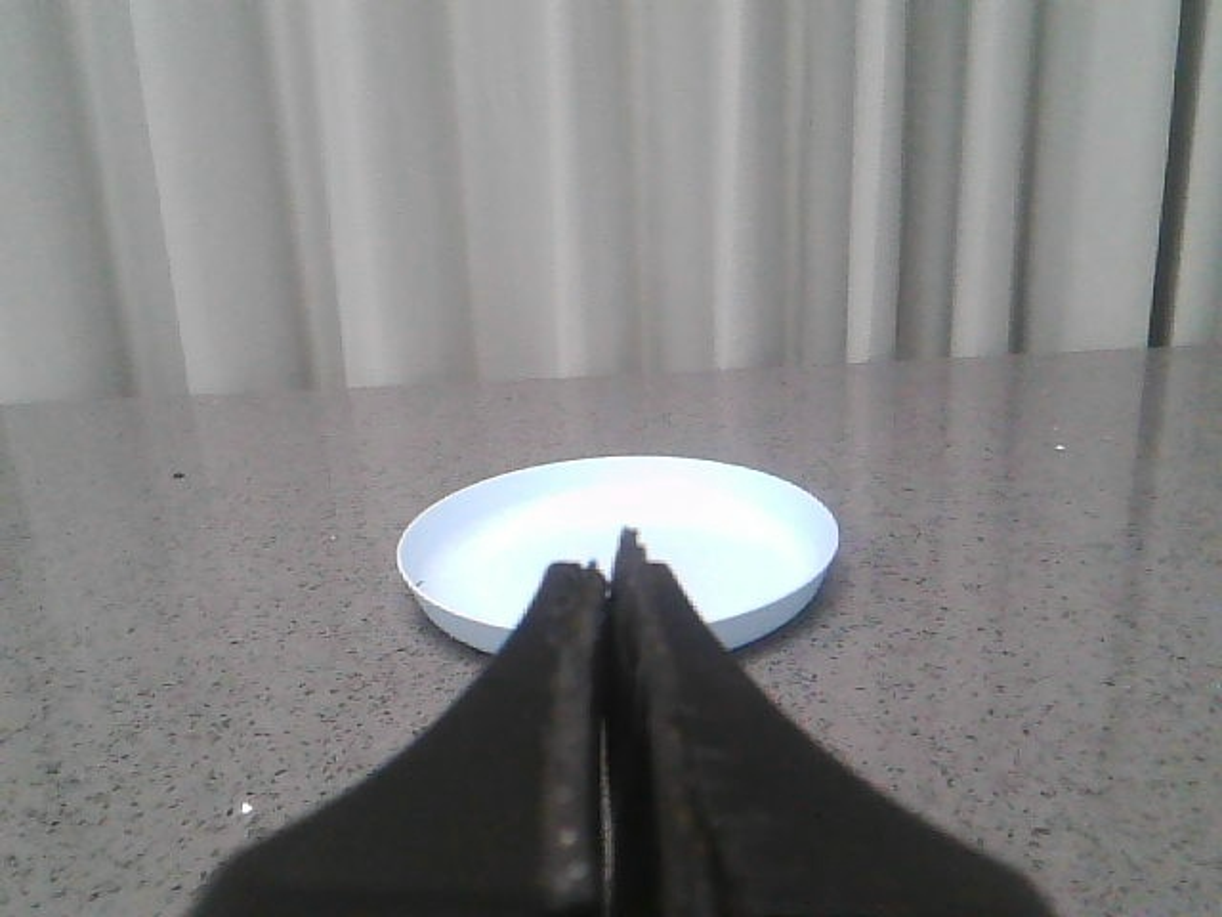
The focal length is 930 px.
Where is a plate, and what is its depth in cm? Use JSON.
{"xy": [726, 526], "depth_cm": 44.7}
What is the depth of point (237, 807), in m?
0.270
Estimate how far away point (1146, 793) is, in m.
0.257
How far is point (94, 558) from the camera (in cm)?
44.9
